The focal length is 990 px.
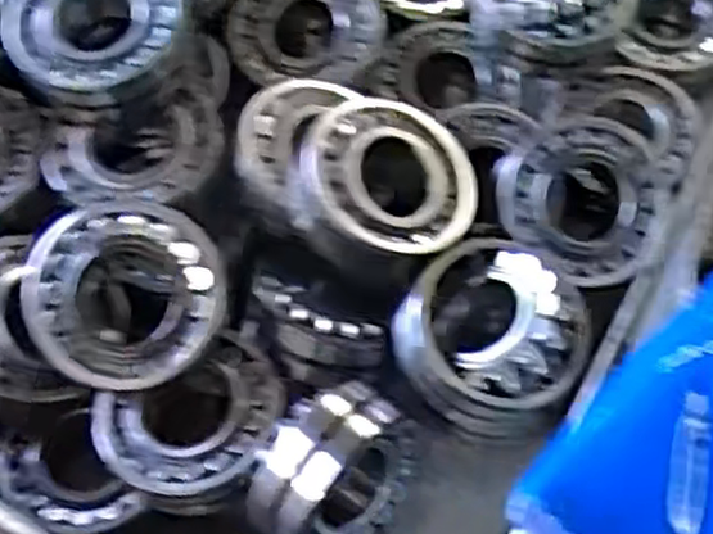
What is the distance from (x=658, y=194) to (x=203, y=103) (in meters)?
0.315

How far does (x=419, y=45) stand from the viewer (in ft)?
2.490

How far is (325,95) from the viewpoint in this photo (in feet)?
2.273

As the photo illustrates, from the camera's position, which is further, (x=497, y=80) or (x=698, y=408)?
(x=497, y=80)

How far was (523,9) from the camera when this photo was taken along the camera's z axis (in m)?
0.719

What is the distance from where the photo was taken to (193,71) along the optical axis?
694 millimetres

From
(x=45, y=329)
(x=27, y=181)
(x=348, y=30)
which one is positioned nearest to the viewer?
(x=45, y=329)

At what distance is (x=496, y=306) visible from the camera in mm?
655

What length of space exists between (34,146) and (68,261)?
102mm

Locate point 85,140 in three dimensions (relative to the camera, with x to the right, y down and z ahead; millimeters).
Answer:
(-174, -81, 643)

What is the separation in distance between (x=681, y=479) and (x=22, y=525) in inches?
16.87

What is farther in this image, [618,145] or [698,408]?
[618,145]

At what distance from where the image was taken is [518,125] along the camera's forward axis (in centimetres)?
70.7

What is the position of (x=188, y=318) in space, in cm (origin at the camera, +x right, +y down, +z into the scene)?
(-9.9, 3.1, 58.7)

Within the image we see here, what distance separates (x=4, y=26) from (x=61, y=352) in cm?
20.6

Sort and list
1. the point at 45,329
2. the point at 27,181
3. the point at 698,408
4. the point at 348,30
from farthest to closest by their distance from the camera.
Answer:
the point at 348,30 > the point at 27,181 > the point at 45,329 > the point at 698,408

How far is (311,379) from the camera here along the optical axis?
649 millimetres

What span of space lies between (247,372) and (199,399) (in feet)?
0.193

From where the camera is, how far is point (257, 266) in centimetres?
66.4

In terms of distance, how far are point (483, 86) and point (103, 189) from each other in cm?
29.7

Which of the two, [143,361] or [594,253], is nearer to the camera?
[143,361]

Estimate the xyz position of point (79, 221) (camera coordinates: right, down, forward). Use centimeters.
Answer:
(-16.1, -2.6, 58.0)

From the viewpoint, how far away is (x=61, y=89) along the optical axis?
616 mm
